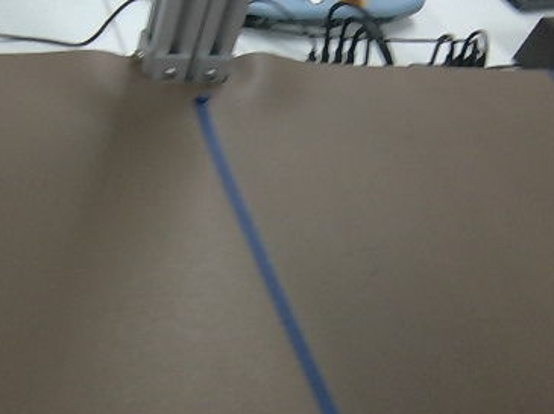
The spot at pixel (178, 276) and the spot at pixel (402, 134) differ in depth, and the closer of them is the spot at pixel (178, 276).
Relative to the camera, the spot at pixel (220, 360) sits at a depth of 389 millimetres.
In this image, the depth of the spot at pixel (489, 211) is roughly 553 millimetres.
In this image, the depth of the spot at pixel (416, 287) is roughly 476 millimetres.
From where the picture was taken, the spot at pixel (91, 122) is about 470 millimetres away.
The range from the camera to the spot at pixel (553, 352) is 480 millimetres.
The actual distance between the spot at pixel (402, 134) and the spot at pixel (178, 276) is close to 251 millimetres.
